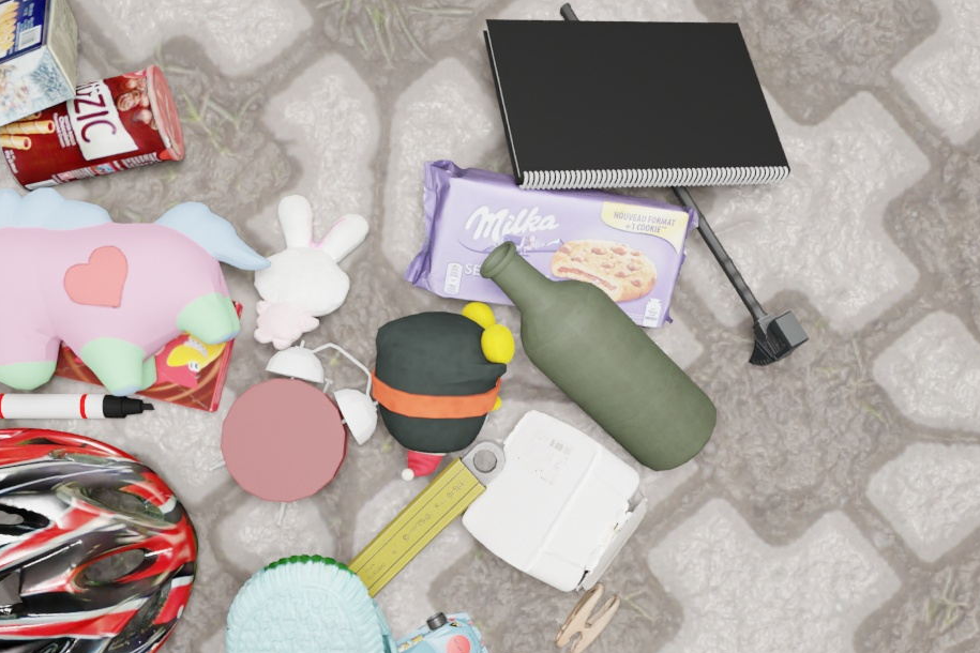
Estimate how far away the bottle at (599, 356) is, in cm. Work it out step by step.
Edges: (490, 253), (699, 453)
True span ≈ 20.8 cm
Span in pixels = √((699 - 490)² + (453 - 253)²) = 289 px
Focal length ≈ 980 px
Depth = focal length · true span / span in pixels = 980 · 20.8 / 289 = 70.5 cm
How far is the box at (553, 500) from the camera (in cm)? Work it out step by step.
Edges: (503, 442), (638, 525)
True span ≈ 11.9 cm
Span in pixels = √((638 - 503)² + (525 - 442)²) = 158 px
Depth = focal length · true span / span in pixels = 980 · 11.9 / 158 = 73.8 cm
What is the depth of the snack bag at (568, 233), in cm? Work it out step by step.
Edges: (425, 224), (679, 274)
True span ≈ 19.4 cm
Span in pixels = √((679 - 425)² + (274 - 224)²) = 259 px
Depth = focal length · true span / span in pixels = 980 · 19.4 / 259 = 73.4 cm
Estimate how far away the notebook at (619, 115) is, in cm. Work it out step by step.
Edges: (498, 103), (768, 105)
True span ≈ 20.1 cm
Span in pixels = √((768 - 498)² + (105 - 103)²) = 270 px
Depth = focal length · true span / span in pixels = 980 · 20.1 / 270 = 73.0 cm
